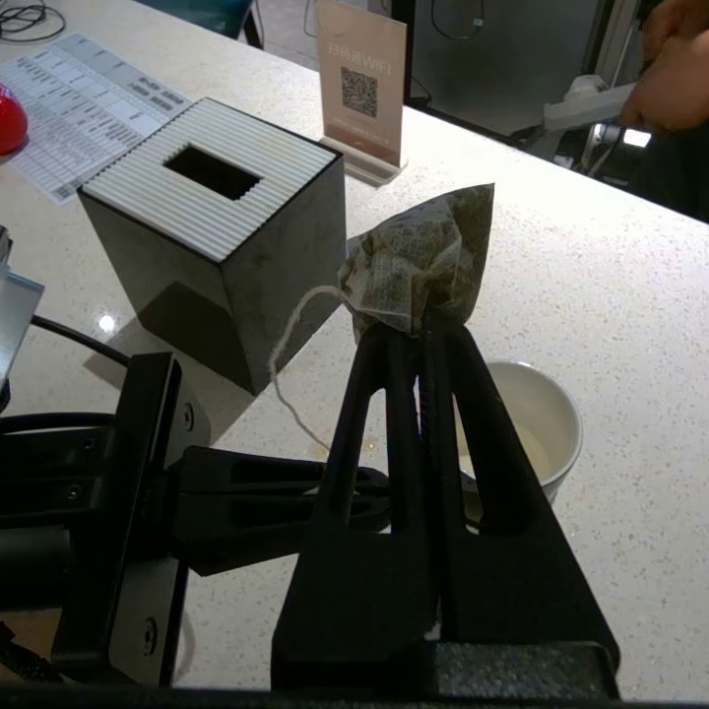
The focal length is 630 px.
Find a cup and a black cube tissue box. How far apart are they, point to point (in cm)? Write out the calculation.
Cup: at (542, 407), depth ≈ 40.4 cm
Black cube tissue box: at (214, 208), depth ≈ 41.5 cm
Offset across the image ≈ 24.9 cm
Depth offset = 41.5 − 40.4 = 1.1 cm
Straight-line distance = √(offset across the image² + depth offset²) = √(24.9² + 1.1²) = 24.9 cm
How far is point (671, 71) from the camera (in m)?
0.617
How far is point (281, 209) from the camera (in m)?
0.414
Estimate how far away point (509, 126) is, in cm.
175.7
